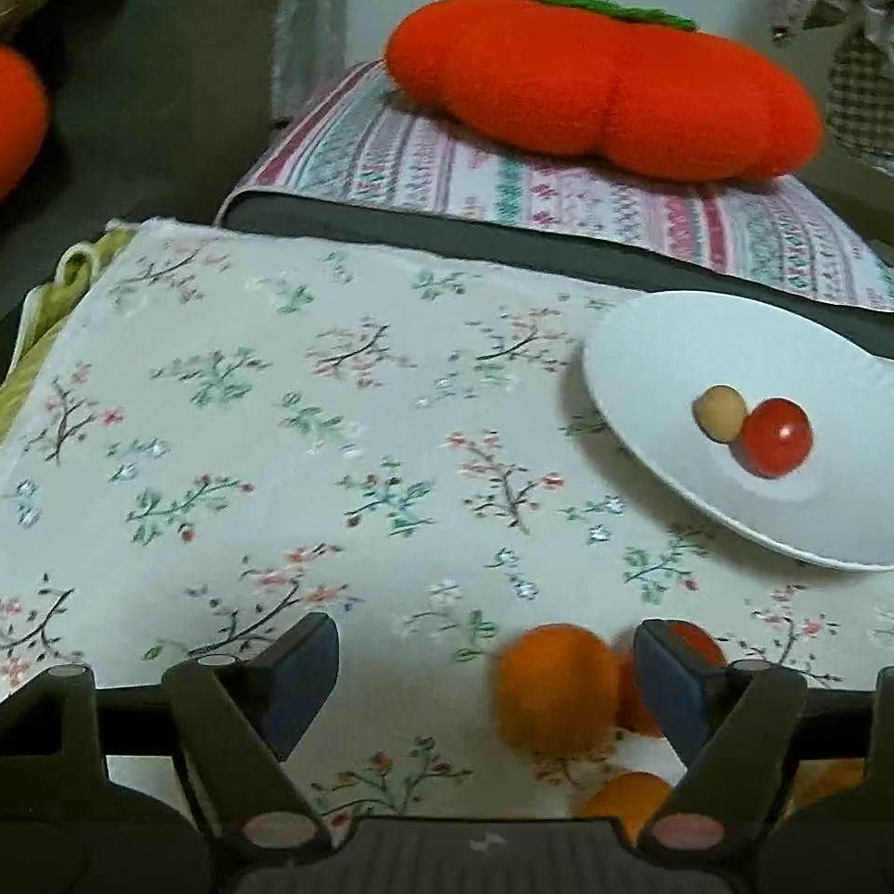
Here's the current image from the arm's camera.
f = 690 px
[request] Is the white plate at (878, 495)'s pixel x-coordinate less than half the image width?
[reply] No.
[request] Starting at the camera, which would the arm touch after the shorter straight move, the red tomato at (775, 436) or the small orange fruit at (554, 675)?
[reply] The small orange fruit.
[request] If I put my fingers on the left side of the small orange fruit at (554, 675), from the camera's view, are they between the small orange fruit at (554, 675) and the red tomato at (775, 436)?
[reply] No.
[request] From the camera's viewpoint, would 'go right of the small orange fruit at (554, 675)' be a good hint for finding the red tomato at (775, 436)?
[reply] Yes.
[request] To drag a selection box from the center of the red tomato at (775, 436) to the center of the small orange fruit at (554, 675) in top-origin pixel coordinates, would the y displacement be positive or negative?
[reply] Positive.
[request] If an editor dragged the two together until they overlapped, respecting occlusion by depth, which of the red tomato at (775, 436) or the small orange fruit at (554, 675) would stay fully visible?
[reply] The small orange fruit.
